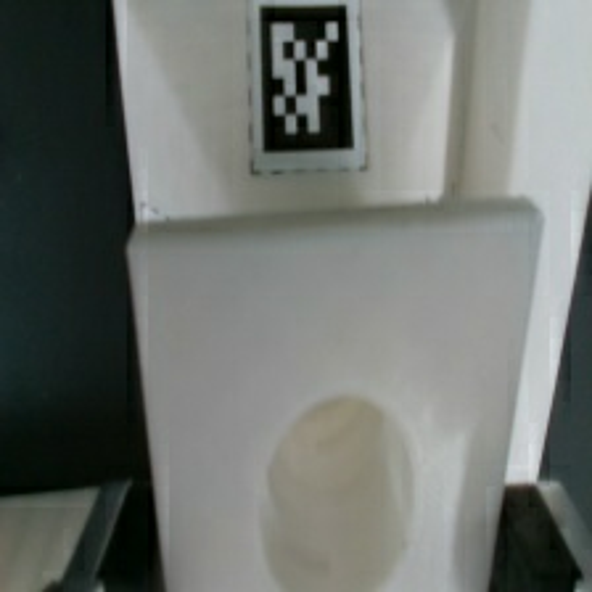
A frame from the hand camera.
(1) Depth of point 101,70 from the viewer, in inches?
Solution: Roughly 4.2 inches
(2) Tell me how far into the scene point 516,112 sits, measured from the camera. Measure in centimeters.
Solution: Roughly 8.8 centimeters
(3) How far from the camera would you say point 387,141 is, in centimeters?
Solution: Roughly 9.6 centimeters
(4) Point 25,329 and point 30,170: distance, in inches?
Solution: Roughly 1.1 inches
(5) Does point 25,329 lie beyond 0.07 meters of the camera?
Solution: Yes
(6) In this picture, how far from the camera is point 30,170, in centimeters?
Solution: Roughly 11.0 centimeters
